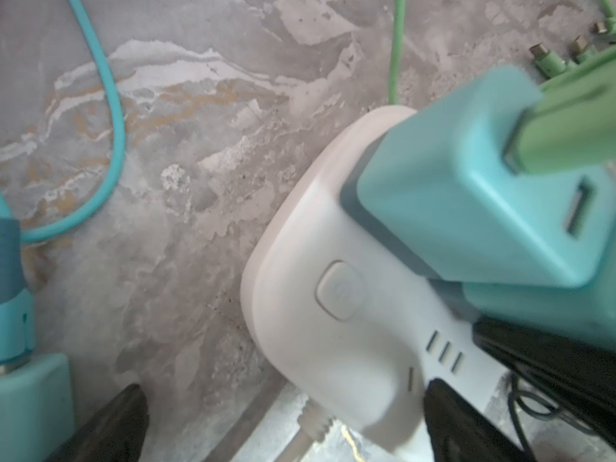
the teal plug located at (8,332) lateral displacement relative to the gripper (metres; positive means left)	0.073
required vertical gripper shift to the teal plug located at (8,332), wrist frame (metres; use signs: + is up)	0.030
